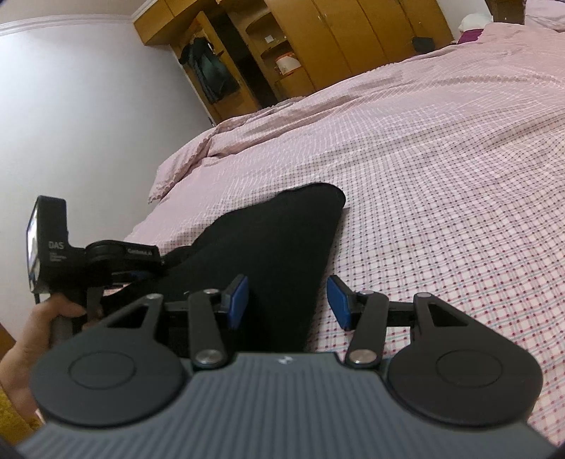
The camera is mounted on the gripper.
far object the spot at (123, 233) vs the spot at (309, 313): The spot at (123, 233).
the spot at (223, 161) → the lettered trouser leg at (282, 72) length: No lettered trouser leg in view.
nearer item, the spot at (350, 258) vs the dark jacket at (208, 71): The spot at (350, 258).
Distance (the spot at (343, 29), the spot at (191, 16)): 1.89 m.
